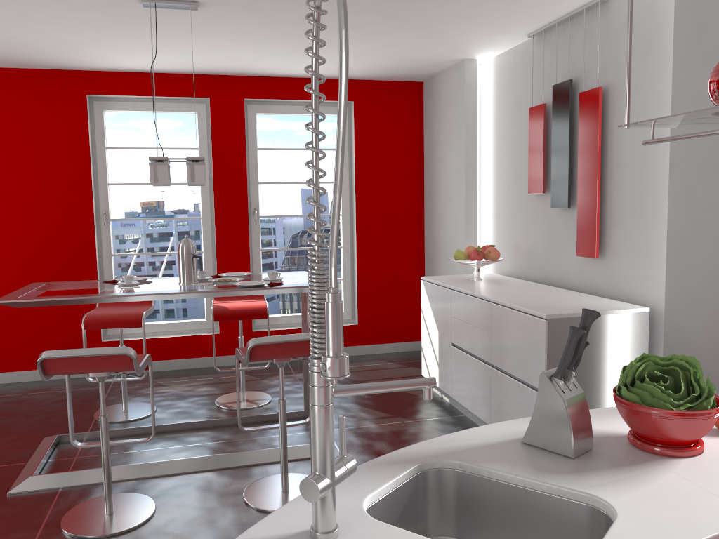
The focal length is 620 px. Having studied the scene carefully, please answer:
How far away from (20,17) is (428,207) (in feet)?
11.8

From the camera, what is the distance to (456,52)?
189 inches

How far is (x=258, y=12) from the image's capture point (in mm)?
3736

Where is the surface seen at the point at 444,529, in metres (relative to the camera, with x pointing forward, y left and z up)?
(1.39, -0.19, -0.58)

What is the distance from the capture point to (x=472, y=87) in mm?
5052

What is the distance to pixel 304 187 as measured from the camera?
5.86 m

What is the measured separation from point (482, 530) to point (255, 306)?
3297 mm

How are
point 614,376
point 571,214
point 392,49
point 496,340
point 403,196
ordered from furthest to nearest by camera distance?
point 403,196 > point 392,49 > point 571,214 > point 496,340 > point 614,376

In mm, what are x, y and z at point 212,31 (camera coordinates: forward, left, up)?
(4120, 973, 1573)

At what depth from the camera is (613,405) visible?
326 centimetres

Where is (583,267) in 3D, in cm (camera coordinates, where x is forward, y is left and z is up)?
(393, -142, 1)

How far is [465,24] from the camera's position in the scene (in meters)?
4.07

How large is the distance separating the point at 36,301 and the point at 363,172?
3.37 metres

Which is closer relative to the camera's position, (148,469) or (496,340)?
(148,469)

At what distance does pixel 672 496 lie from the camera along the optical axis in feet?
3.89

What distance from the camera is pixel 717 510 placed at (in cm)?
113

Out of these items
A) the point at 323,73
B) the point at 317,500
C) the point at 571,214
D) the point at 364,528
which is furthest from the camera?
the point at 323,73

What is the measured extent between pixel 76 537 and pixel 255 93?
394cm

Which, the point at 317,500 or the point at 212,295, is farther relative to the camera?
the point at 212,295

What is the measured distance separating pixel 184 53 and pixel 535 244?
2.97m

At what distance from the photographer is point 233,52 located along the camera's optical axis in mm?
4673

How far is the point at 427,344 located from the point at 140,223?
9.04ft

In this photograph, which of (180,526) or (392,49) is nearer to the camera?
(180,526)
